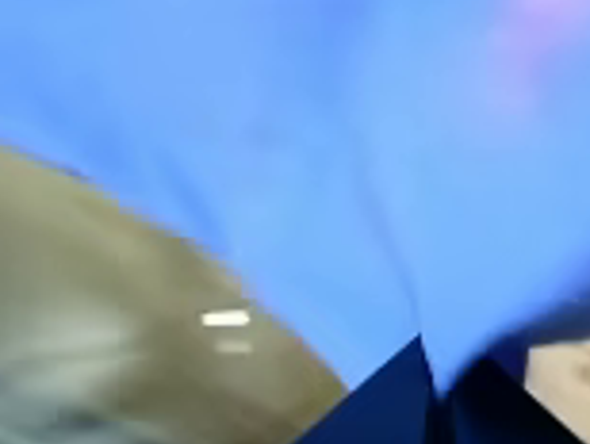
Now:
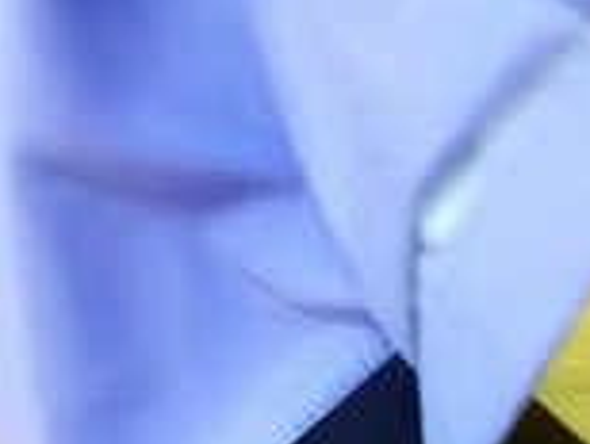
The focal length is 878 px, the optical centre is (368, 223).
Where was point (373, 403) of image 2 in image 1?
on the gripper
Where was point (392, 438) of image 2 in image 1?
on the gripper
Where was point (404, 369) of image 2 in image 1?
on the gripper
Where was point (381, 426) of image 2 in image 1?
on the gripper
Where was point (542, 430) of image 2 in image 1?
on the gripper
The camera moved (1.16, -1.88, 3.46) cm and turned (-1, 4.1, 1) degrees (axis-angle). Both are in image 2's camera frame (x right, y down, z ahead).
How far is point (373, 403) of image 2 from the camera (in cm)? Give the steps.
In image 1: it moves with the camera, so can't triangulate
Depth by eye: about 13.0 cm
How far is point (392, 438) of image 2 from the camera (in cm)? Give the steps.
In image 1: it moves with the camera, so can't triangulate
Depth by eye: about 11.9 cm
